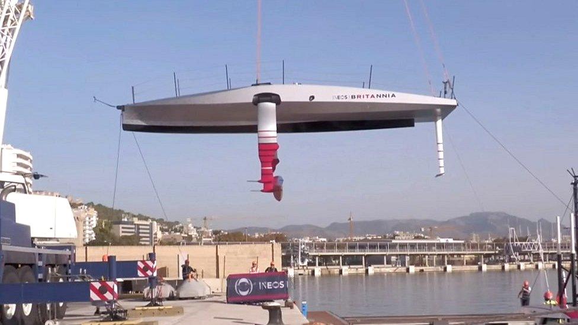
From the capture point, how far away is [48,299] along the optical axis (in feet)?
48.8

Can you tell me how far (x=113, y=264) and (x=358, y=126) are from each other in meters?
9.14

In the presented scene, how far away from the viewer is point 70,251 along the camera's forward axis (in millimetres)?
20000

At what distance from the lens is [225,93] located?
2128cm

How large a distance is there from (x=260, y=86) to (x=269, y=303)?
5.52 metres

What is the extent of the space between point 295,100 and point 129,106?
4.79 m

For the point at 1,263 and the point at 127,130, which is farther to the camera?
the point at 127,130

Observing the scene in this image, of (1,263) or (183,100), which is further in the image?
(183,100)

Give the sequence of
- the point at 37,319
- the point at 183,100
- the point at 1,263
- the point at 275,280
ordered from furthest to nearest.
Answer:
1. the point at 275,280
2. the point at 183,100
3. the point at 37,319
4. the point at 1,263

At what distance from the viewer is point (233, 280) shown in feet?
85.1

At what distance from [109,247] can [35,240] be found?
37391 mm

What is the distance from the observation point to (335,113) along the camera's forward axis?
72.9 feet

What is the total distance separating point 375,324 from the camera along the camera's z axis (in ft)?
83.5

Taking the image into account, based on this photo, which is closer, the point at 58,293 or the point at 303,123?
the point at 58,293

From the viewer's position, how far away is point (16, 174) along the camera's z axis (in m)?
18.0

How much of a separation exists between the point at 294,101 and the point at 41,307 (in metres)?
8.00

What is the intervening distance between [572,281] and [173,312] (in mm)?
12662

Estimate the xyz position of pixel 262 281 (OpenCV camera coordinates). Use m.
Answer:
(-0.87, 3.84, 26.00)

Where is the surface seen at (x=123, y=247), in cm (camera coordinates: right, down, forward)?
(-1111, 573, 5416)

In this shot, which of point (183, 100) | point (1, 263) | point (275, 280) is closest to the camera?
point (1, 263)

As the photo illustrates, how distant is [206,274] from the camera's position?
5206 cm

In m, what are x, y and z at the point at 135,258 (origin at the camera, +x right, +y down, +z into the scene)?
(-10.28, 6.42, 53.94)

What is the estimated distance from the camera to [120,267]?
2262cm
